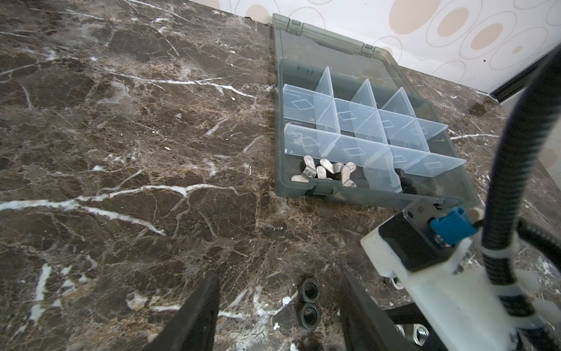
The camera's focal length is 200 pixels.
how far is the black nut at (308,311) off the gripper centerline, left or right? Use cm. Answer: right by 3.2 cm
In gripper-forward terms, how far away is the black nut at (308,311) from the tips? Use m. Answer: approx. 0.060 m
